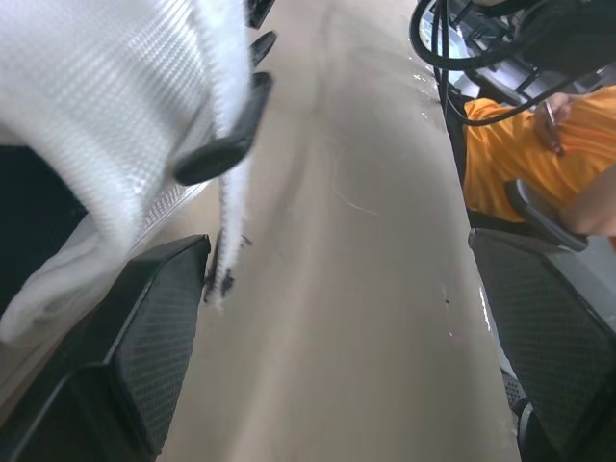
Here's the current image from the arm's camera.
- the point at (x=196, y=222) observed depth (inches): 5
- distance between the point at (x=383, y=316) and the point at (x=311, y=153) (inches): 4
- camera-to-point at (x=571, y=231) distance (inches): 32
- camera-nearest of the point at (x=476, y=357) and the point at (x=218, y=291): point at (x=218, y=291)
